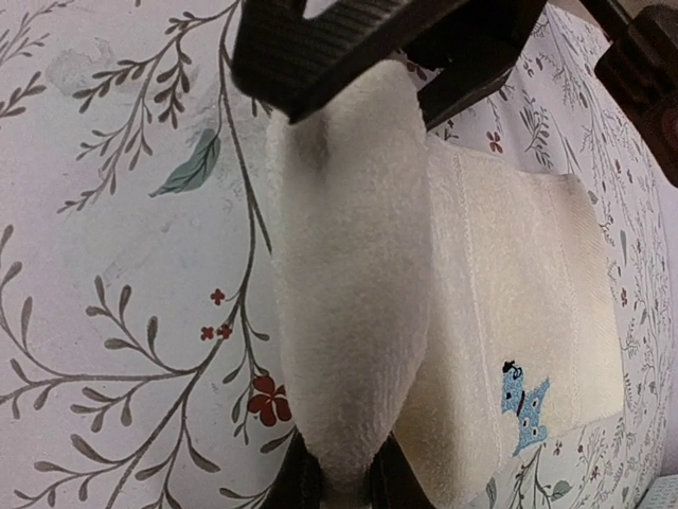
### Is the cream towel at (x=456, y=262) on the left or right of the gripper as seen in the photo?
right

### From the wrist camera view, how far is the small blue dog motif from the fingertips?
88mm

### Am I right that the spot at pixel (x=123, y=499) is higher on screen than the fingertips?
no

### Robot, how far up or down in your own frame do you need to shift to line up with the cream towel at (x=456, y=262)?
27mm up

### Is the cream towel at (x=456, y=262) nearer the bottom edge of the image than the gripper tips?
no

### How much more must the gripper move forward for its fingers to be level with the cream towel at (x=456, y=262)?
56mm

